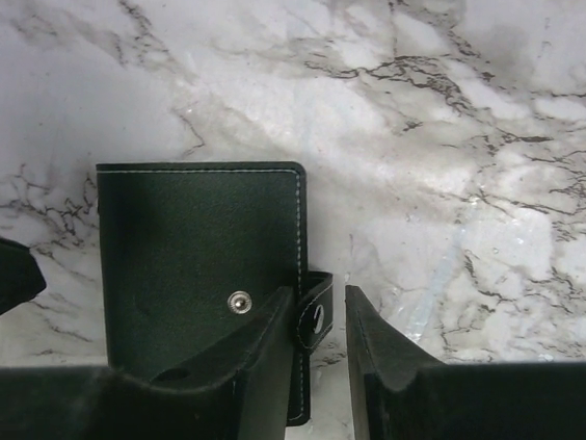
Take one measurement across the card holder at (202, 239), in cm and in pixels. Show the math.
Real span: about 8.6 cm
Opposite edges: (104, 295), (332, 292)
Apparent span = sqrt((332 - 104)^2 + (295 - 292)^2) = 228 px
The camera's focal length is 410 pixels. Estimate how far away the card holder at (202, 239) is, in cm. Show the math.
Depth = focal length * real span / apparent span = 410 * 8.6 / 228 = 15.5 cm
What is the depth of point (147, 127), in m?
0.159
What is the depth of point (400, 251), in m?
0.172
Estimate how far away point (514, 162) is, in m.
0.169
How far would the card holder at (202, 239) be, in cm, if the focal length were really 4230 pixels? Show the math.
Depth = focal length * real span / apparent span = 4230 * 8.6 / 228 = 159.6 cm
